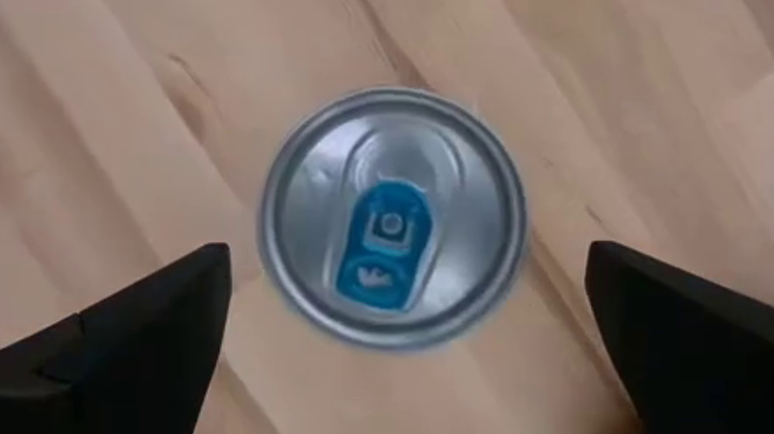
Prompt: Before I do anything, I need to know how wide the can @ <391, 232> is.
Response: I'd say 11.5 cm.

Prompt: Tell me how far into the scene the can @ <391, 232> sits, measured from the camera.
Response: 24.6 cm, roughly.

